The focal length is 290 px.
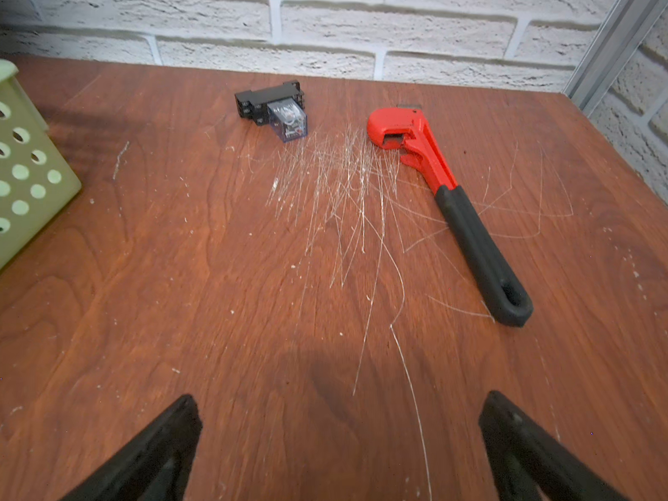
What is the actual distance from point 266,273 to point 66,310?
11.8 cm

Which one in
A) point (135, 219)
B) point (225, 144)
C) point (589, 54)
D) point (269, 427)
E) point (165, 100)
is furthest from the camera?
point (589, 54)

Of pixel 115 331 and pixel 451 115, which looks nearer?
pixel 115 331

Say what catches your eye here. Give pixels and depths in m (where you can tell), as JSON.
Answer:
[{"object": "red wrench", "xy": [445, 191], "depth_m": 0.224}, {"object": "small black-and-clear relay", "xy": [275, 110]}]

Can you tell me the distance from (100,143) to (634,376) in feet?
1.434

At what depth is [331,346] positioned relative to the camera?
167mm

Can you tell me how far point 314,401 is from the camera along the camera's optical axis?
0.151 metres

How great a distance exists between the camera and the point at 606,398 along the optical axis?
15.5 centimetres

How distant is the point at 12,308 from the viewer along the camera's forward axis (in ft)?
0.579

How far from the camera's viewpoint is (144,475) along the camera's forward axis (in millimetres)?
71

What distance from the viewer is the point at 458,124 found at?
1.019 ft

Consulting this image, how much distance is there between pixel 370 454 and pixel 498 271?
125 mm

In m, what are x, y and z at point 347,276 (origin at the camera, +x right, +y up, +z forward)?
(0.009, -0.016, 0.194)

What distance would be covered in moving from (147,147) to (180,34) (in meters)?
0.212

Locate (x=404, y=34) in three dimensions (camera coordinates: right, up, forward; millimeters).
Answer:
(94, 266, 370)

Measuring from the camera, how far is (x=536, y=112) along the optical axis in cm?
33.3

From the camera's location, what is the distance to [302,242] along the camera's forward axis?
210 millimetres
